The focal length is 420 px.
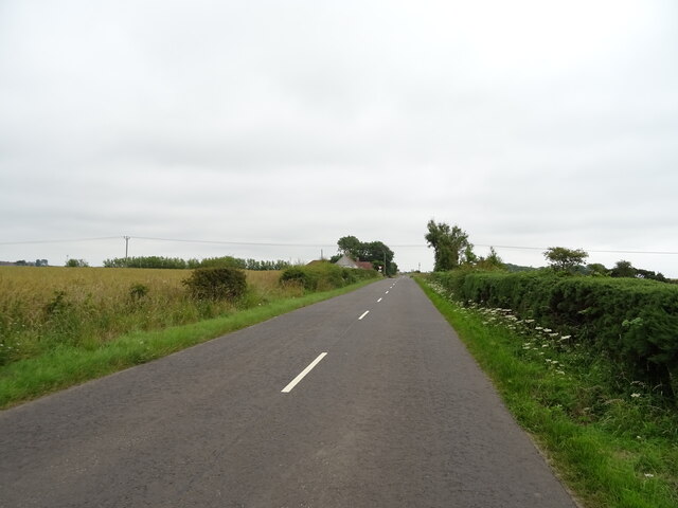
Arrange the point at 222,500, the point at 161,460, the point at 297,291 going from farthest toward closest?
the point at 297,291, the point at 161,460, the point at 222,500

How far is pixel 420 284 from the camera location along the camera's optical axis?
59938 mm

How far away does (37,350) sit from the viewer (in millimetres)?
8164

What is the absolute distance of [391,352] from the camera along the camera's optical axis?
366 inches

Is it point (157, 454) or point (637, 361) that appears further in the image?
point (637, 361)

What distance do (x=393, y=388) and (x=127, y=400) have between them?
150 inches

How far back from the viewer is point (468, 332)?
39.2 feet

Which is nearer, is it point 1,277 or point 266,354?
point 266,354

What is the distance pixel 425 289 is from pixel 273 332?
32.0 metres

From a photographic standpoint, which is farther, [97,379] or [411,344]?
[411,344]

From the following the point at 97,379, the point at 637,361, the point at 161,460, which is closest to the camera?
the point at 161,460

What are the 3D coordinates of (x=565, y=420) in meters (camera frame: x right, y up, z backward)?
(2.74, -2.02, -5.09)

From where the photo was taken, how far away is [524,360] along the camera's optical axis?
8242 millimetres

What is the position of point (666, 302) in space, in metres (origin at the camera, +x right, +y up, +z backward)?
(4.10, -0.60, -5.25)

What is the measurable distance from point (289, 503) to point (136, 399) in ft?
11.4

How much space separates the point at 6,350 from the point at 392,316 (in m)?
12.0

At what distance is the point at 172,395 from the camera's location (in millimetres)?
5977

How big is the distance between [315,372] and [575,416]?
4006 mm

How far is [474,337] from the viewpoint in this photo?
36.6 ft

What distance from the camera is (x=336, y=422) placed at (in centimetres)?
498

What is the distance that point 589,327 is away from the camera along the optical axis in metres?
7.88

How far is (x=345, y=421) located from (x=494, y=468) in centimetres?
177

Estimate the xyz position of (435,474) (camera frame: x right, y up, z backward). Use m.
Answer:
(0.86, -1.96, -3.73)
